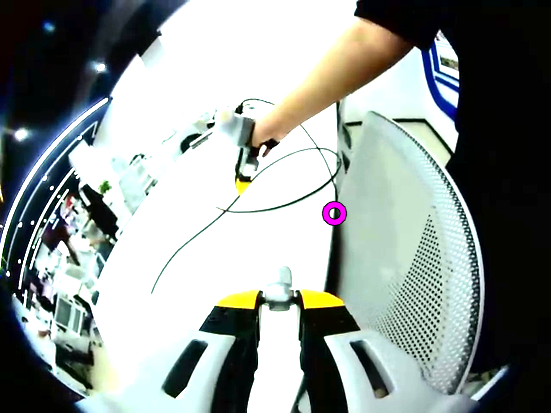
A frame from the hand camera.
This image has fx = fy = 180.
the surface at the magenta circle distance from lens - 404 mm
